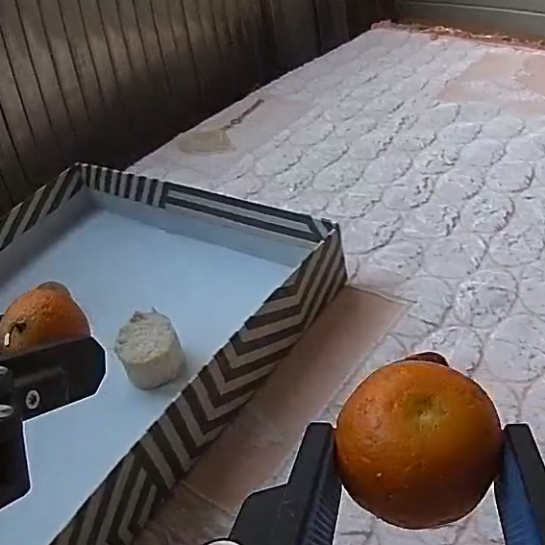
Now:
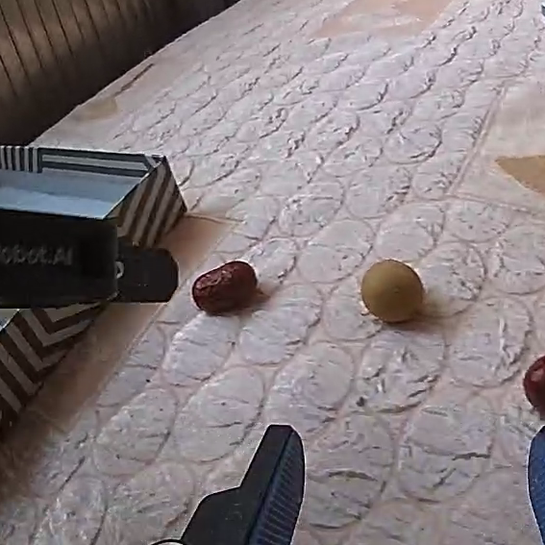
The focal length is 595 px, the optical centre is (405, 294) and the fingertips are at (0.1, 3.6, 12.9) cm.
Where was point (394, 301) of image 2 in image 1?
out of view
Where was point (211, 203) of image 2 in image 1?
[372, 275]
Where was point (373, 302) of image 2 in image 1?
out of view
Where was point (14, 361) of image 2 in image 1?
[177, 434]
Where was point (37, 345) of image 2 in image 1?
[202, 418]
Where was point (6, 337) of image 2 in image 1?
[174, 410]
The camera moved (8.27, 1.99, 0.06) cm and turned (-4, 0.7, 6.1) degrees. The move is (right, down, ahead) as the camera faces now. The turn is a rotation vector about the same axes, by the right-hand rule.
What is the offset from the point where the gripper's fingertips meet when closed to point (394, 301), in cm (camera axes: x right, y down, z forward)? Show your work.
Same point in image 1: out of view, so can't triangulate
Depth ≈ 22.6 cm
Right of the camera = (x − centre x) × depth ÷ focal length = (394 − 405) × 22.6 ÷ 595 = -0.4 cm
Down from the camera = (y − centre y) × depth ÷ focal length = (301 − 294) × 22.6 ÷ 595 = 0.3 cm
From the fingertips = (right, down, depth) − fingertips = (-0.4, 0.3, 22.6) − (0.1, 3.6, 12.9) = (-0.5, -3.3, 9.7) cm
Between the fingers? no
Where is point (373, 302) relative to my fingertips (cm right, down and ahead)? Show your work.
Same point in image 1: out of view, so can't triangulate
Depth ≈ 22.9 cm
Right of the camera = (x − centre x) × depth ÷ focal length = (373 − 405) × 22.9 ÷ 595 = -1.2 cm
Down from the camera = (y − centre y) × depth ÷ focal length = (302 − 294) × 22.9 ÷ 595 = 0.3 cm
From the fingertips = (right, down, depth) − fingertips = (-1.2, 0.3, 22.9) − (0.1, 3.6, 12.9) = (-1.3, -3.3, 10.0) cm
Between the fingers? no
